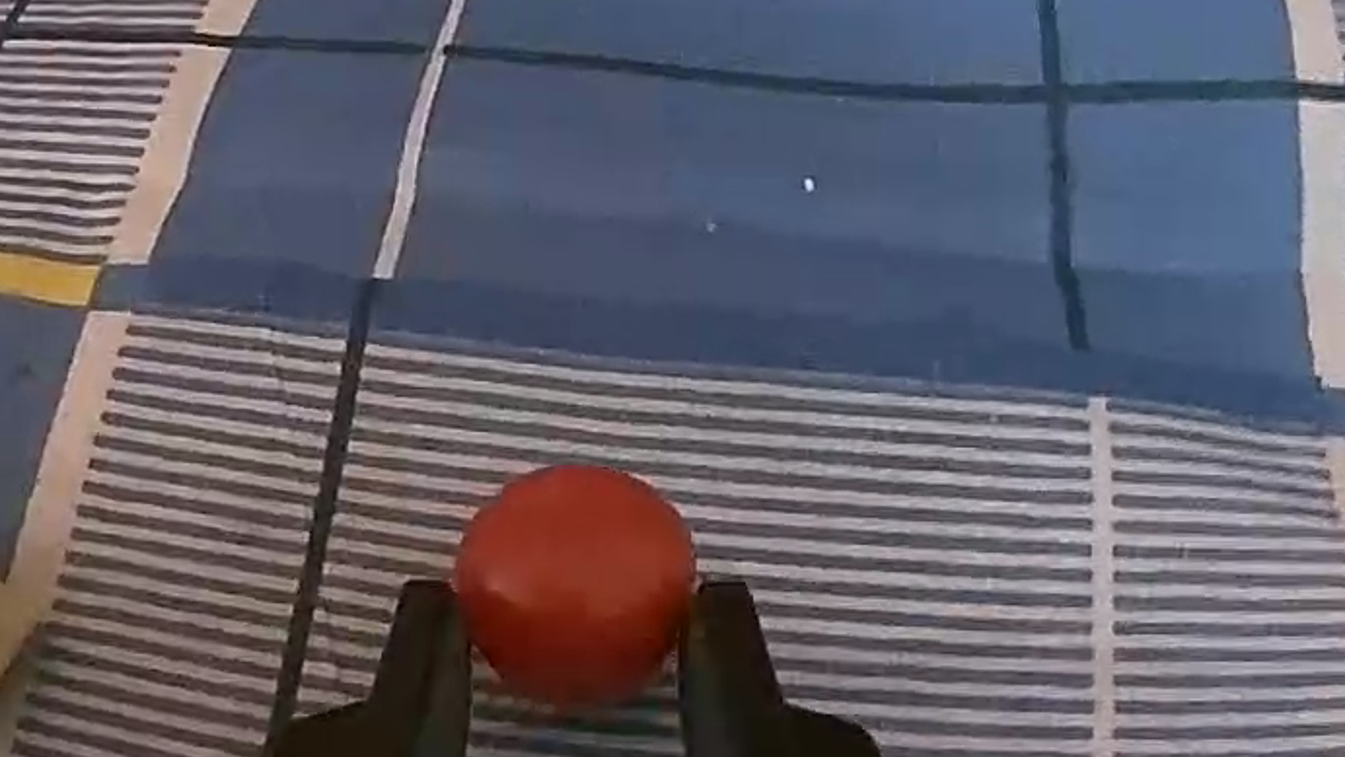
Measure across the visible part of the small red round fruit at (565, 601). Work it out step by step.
Physical size ≈ 2.4 cm
Edge pixels: (538, 699), (602, 468)
Size in the image = √((602 − 538)² + (699 − 468)²) = 240 px
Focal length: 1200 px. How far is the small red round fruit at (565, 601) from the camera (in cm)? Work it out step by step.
Depth = focal length × physical size ÷ size in the image = 1200 × 2.4 ÷ 240 = 12.0 cm
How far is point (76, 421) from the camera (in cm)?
14.8
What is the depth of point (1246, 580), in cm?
12.9
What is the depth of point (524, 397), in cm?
14.8
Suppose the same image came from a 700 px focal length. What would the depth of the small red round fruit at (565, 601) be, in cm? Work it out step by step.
Depth = focal length × physical size ÷ size in the image = 700 × 2.4 ÷ 240 = 7.0 cm
